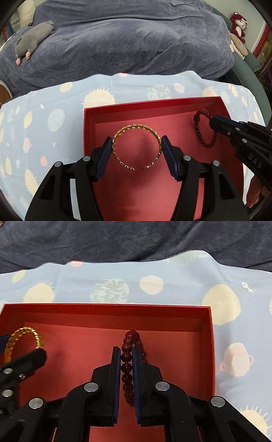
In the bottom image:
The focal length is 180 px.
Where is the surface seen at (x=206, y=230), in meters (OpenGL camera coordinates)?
(0.251, 0.342, -0.513)

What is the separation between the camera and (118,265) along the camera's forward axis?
0.239 metres

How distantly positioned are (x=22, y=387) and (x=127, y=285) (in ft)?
0.617

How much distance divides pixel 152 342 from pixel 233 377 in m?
0.090

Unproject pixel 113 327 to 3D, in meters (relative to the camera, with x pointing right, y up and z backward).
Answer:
(-0.025, 0.005, -0.193)

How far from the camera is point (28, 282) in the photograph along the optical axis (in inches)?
10.23

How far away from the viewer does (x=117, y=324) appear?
0.608ft

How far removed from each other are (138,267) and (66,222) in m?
0.524

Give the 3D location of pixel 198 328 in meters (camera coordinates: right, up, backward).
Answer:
(0.061, 0.002, -0.169)

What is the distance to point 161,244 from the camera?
626 mm

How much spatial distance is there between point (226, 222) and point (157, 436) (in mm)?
636

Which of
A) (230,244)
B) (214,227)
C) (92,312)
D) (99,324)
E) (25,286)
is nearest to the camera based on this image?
(92,312)

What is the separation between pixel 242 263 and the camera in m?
0.610

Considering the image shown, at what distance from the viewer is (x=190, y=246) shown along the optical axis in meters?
0.597

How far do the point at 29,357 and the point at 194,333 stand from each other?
0.158 m

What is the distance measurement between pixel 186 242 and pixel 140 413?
2.147ft

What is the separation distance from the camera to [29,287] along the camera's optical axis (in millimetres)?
254

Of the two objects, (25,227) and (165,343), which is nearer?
(165,343)

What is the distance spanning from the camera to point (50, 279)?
24.9 cm

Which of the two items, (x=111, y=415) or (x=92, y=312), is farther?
(x=92, y=312)

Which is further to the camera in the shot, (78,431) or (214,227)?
(214,227)

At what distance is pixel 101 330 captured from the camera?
0.654 feet

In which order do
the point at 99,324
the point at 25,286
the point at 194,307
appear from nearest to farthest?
the point at 194,307 → the point at 99,324 → the point at 25,286
